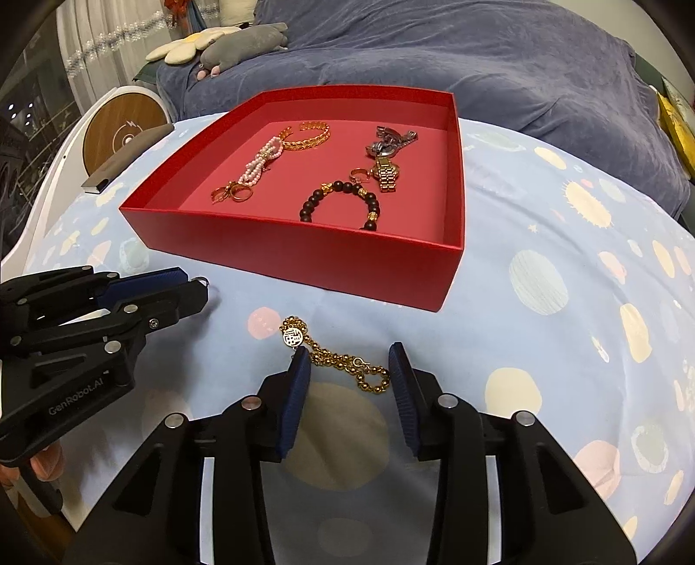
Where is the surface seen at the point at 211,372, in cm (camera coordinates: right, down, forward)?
(-7.3, 4.8, 12.5)

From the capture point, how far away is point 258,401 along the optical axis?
7.7cm

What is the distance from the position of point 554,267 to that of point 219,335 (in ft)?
0.72

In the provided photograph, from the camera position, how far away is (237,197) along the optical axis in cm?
21.0

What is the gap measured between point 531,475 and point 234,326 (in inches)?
5.88

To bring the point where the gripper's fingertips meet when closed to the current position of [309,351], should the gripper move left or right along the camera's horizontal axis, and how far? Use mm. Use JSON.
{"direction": "left", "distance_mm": 20}

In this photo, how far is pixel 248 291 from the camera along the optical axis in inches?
6.03

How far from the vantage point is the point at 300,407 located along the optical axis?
9.2 centimetres

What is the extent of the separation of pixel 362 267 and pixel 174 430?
10.0 cm

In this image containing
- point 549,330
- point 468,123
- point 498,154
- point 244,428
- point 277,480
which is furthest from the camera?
point 468,123

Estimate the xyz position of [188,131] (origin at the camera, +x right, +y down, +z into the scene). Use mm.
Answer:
(-281, -267, 356)

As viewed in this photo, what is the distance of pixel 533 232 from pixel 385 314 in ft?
0.43

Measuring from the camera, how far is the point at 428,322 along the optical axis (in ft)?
0.44

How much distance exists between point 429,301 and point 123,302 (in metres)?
0.15

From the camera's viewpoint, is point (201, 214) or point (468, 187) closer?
point (201, 214)

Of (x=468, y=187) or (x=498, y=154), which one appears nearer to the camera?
(x=468, y=187)

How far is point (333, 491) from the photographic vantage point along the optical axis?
0.289ft

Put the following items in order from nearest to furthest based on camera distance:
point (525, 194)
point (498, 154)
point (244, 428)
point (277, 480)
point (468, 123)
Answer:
point (244, 428), point (277, 480), point (525, 194), point (498, 154), point (468, 123)

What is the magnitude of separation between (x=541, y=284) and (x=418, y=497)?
0.460 feet

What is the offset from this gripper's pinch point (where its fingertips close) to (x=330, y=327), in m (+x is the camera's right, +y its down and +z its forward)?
(-0.010, -0.014, 0.007)

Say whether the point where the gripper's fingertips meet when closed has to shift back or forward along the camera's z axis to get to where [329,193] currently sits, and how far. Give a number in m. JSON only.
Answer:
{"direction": "forward", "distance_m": 0.070}

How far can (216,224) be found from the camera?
12.8cm

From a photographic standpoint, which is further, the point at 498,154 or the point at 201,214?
the point at 498,154

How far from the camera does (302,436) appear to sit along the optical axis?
0.10 metres

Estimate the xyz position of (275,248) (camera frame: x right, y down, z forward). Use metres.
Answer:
(-0.036, -0.017, 0.131)

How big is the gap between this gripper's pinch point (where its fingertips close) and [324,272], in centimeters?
4.4

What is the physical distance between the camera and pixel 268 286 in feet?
0.51
